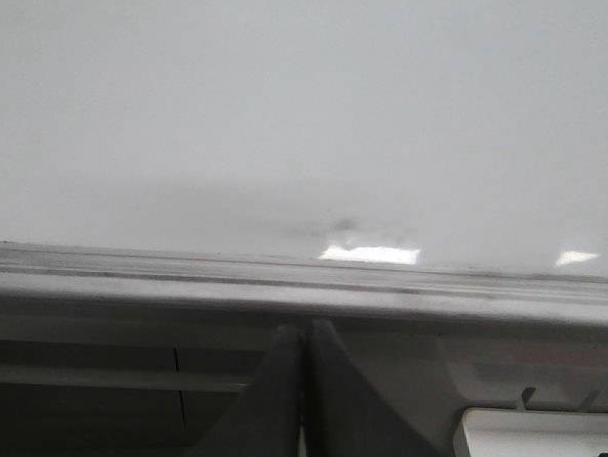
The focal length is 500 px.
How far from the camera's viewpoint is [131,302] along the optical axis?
0.609ft

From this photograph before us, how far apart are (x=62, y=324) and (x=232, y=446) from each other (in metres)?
0.151

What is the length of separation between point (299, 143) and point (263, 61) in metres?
0.036

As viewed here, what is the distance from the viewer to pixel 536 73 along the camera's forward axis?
0.684 feet

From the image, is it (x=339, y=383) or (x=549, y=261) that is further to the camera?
(x=549, y=261)

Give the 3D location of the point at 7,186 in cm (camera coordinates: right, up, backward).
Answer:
(-11.4, 1.6, -19.5)

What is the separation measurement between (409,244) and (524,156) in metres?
0.061

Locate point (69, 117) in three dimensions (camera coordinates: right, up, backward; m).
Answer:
(-0.092, 0.044, -0.198)

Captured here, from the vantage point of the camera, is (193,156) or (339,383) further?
(193,156)

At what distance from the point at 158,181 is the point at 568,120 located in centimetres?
17.1

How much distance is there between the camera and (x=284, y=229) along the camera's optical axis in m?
0.202

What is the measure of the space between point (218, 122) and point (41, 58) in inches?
2.83

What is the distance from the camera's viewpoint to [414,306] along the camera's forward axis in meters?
0.192

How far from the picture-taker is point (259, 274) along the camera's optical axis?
19.5cm

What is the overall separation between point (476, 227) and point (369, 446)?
0.154 meters

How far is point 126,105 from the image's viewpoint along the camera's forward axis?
0.656 feet

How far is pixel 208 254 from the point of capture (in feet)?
0.655

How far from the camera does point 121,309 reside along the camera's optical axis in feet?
0.617

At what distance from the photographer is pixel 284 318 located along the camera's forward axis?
0.190 metres

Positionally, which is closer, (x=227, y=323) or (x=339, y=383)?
(x=339, y=383)

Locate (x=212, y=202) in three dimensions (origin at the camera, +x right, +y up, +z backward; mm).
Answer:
(-37, 10, -201)
